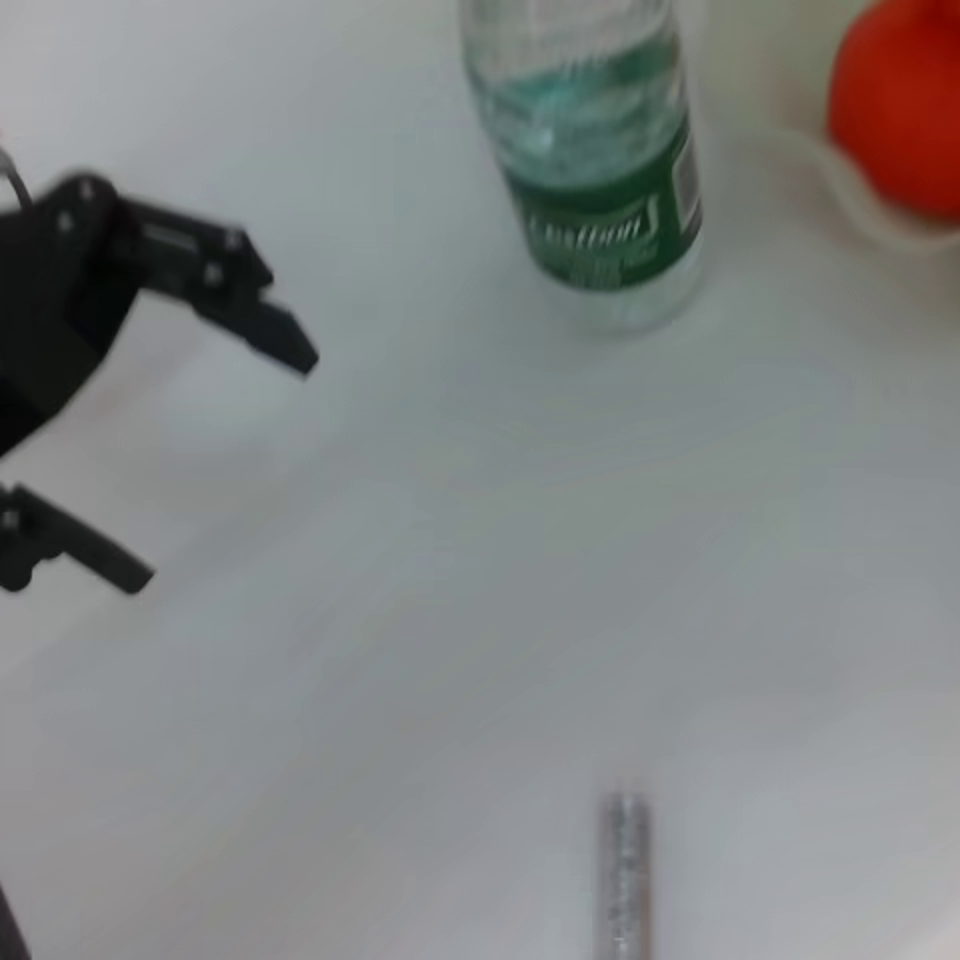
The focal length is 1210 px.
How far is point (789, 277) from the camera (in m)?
0.411
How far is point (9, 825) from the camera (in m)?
0.378
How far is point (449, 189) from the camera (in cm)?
45.8
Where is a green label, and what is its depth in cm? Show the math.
Position in the image: (609, 233)
Edges: (529, 242), (698, 193)
Size in the image = √((698 - 529)² + (242 - 193)²) = 176 px
Actual size ≈ 5.4 cm
Depth = focal length × actual size / size in the image = 1210 × 5.4 / 176 = 37.1 cm
